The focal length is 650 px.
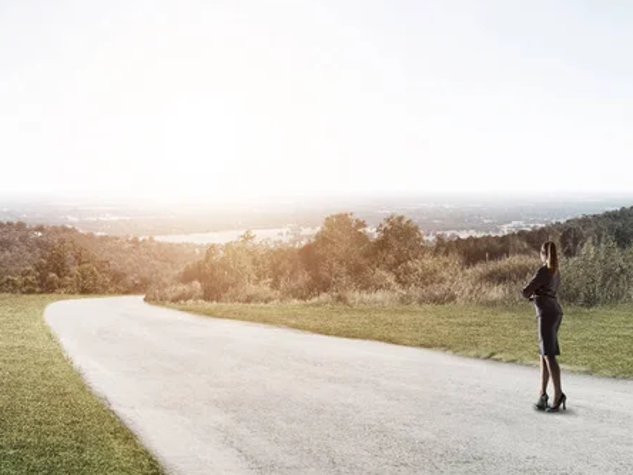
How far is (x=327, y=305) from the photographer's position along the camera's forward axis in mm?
22537

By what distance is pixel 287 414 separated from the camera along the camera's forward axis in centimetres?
898

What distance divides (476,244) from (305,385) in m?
31.4

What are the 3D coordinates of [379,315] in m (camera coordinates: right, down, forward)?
(1.84, 2.27, 18.70)

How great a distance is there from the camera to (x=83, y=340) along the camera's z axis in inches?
691

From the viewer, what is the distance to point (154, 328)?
63.4 ft

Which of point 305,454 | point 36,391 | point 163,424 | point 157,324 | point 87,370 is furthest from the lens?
point 157,324

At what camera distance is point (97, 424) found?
8730 millimetres

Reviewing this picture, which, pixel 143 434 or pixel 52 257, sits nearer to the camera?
pixel 143 434

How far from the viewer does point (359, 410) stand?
9.00m

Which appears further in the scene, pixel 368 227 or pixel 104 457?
pixel 368 227

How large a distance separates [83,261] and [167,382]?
145ft

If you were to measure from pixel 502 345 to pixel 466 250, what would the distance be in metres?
26.0

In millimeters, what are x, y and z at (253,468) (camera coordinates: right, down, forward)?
(-684, 2498, 7035)

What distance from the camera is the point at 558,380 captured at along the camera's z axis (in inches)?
334

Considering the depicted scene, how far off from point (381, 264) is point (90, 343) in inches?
652

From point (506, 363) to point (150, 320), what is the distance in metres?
13.7

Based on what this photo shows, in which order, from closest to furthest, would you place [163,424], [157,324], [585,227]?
1. [163,424]
2. [157,324]
3. [585,227]

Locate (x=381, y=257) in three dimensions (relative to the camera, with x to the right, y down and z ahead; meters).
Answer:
(3.15, 0.97, 31.34)

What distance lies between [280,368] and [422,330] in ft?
15.5

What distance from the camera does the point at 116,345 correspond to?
53.3ft

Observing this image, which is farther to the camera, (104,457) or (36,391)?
(36,391)

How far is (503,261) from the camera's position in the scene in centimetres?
2490
